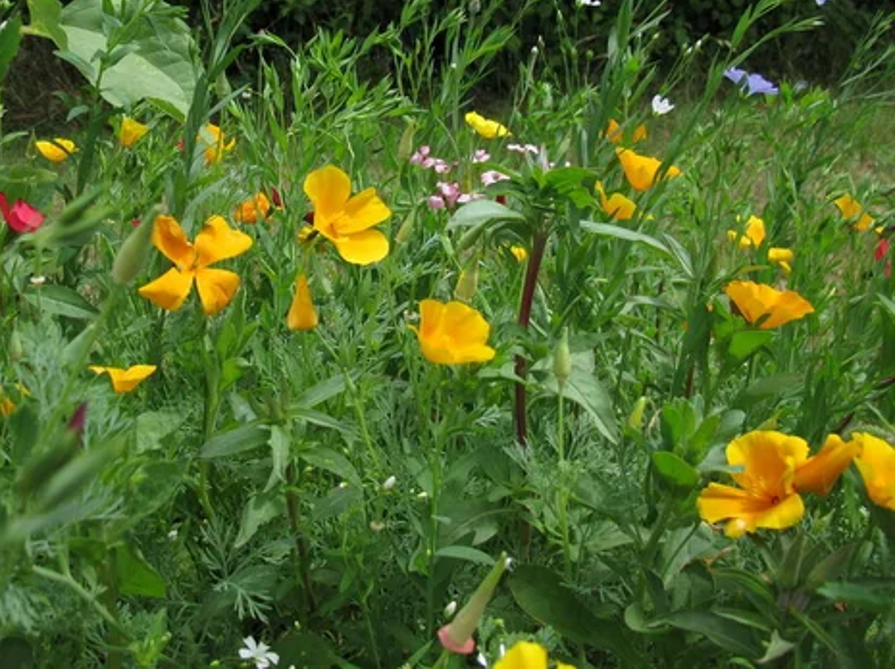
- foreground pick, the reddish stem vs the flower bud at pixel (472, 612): flower bud
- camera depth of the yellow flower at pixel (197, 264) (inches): 35.0
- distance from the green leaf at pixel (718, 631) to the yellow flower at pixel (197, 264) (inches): 11.6
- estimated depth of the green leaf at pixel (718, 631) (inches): 30.3
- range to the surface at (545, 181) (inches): 34.1
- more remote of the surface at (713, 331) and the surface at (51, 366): surface at (713, 331)
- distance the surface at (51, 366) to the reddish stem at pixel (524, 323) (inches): 10.2
